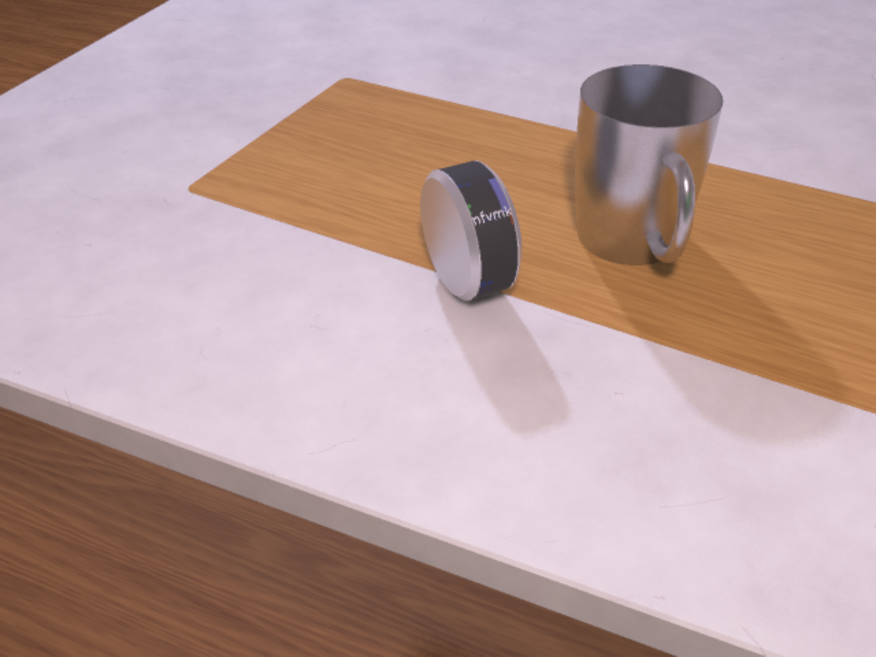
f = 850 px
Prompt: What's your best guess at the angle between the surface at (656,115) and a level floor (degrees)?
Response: 87

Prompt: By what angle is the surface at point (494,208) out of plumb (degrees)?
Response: 50

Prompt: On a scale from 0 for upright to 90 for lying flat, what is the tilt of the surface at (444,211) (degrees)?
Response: 0

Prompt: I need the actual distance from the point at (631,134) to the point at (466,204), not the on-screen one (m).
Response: 0.11

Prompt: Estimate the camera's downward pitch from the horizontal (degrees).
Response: 41

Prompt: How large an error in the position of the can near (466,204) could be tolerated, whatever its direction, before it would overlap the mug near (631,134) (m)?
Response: 0.07

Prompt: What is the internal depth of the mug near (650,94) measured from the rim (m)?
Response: 0.11

